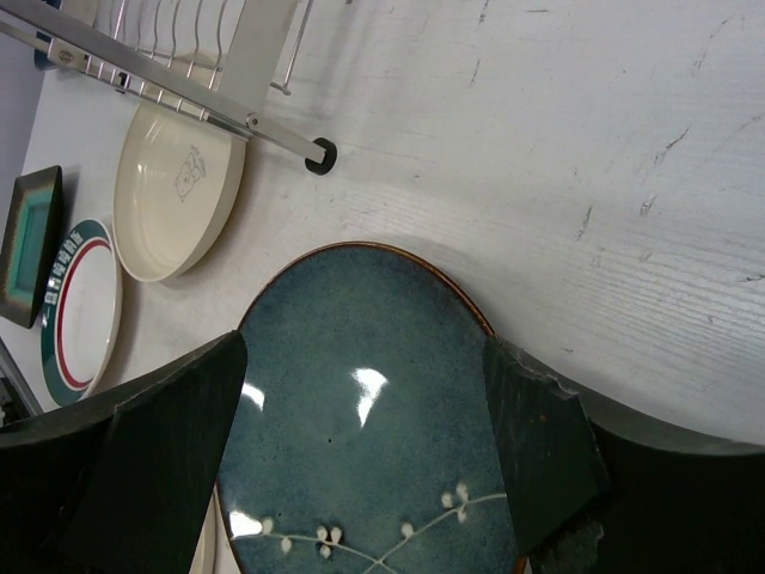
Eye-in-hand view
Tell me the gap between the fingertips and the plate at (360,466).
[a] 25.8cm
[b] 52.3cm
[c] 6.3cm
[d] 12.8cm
[d]
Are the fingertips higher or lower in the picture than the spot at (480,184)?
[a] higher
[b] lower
[b]
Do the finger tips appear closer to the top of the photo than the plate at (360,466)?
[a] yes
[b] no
[a]
